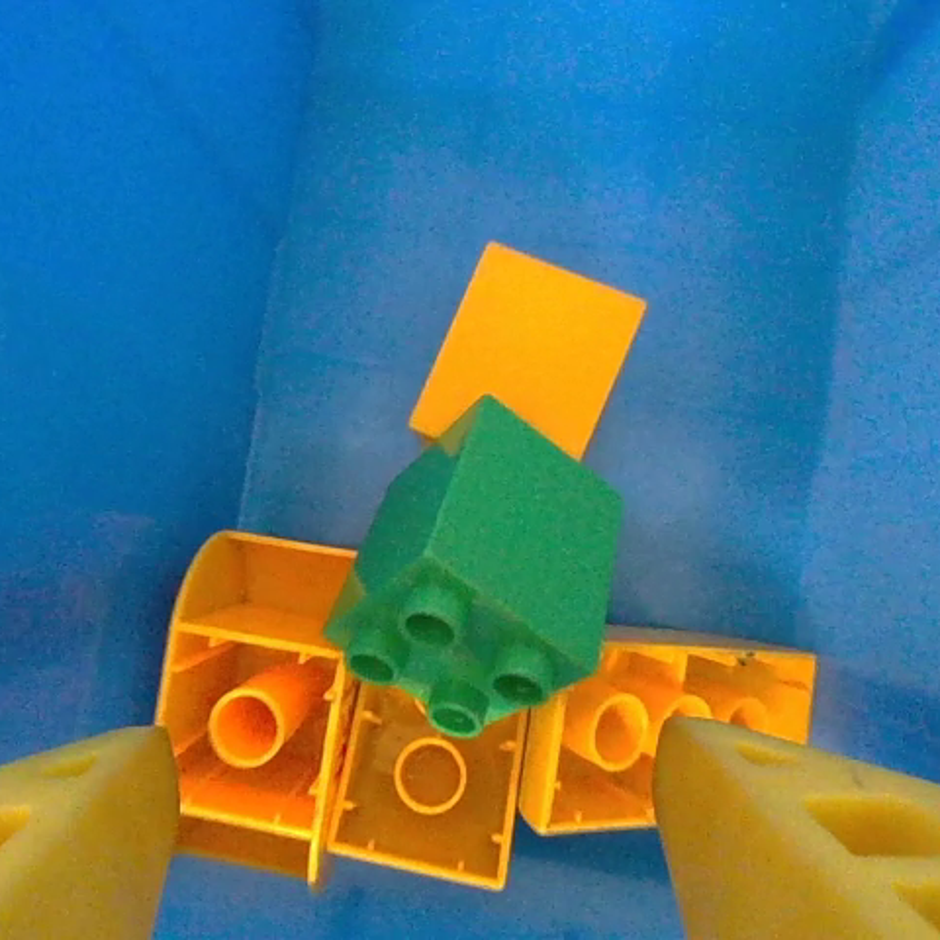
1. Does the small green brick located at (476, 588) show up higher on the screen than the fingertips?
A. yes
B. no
A. yes
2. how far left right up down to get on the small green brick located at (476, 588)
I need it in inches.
Right by 0.3 in; up by 0.5 in.
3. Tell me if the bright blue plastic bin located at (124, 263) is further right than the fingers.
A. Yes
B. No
B. No
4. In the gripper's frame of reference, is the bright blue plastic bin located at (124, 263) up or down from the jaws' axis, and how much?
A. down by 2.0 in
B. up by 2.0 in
B. up by 2.0 in
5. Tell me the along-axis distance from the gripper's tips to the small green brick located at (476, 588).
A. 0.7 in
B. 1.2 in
A. 0.7 in
